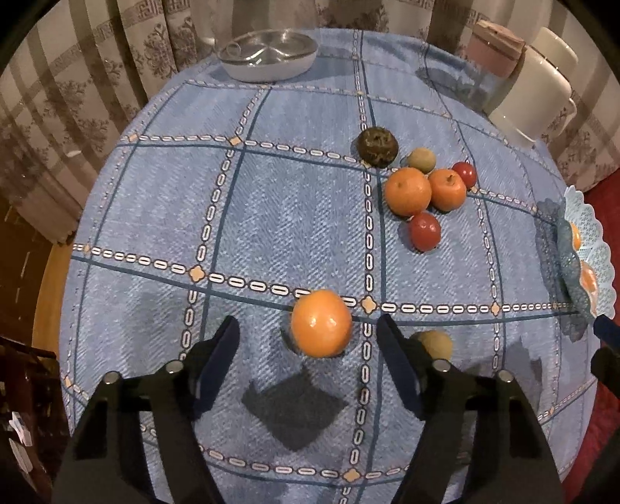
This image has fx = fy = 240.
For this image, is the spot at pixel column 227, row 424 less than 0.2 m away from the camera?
yes
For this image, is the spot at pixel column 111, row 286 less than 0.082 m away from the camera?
no
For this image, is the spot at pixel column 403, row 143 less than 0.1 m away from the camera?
no
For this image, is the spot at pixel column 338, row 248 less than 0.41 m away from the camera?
yes
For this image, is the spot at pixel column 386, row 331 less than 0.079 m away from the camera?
no
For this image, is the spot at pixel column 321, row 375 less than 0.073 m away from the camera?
no
